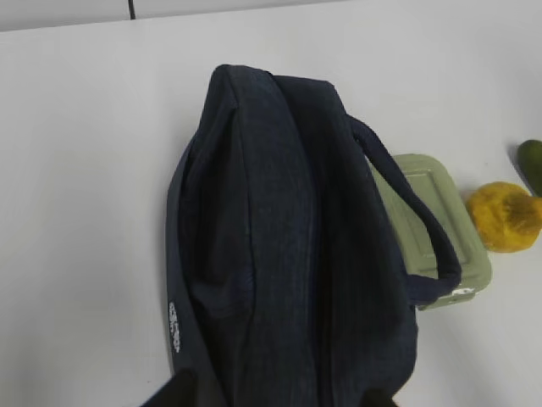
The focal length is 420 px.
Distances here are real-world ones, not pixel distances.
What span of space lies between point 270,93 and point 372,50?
0.340 m

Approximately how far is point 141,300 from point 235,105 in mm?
195

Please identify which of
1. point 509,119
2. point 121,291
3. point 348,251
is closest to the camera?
point 348,251

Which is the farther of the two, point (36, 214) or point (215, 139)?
point (36, 214)

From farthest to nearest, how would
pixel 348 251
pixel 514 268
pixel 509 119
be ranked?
pixel 509 119, pixel 514 268, pixel 348 251

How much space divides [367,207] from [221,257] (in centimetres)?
8.8

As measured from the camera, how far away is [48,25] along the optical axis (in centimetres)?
47.9

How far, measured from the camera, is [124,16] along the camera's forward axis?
504 mm

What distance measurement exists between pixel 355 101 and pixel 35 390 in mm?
425

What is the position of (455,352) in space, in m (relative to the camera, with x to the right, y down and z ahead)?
(0.168, 0.148, 0.384)

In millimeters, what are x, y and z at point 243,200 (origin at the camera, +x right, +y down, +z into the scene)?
(-15, 6, 222)

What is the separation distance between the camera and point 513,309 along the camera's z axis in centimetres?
41.5

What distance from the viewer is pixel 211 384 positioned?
241 millimetres

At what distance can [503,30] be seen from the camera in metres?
0.637

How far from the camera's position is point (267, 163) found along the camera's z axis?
23.3 cm

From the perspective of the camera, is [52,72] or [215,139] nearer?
[215,139]

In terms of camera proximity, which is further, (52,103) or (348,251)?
(52,103)

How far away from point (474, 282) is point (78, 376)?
1.073ft

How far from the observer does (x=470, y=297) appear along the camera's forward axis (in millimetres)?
371

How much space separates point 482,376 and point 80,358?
0.342m

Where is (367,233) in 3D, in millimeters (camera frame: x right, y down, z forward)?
(54, 24, 232)

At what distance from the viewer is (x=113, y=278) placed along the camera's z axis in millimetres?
357

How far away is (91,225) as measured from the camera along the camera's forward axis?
1.228ft
